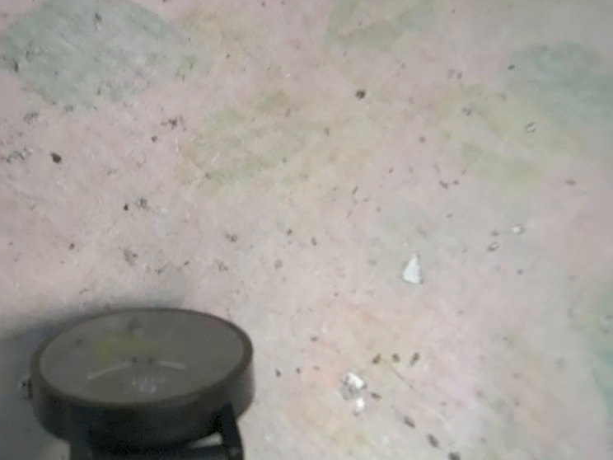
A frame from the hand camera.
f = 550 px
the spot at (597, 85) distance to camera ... 17.3cm
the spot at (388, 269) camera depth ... 14.1cm
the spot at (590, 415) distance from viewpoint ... 15.1cm
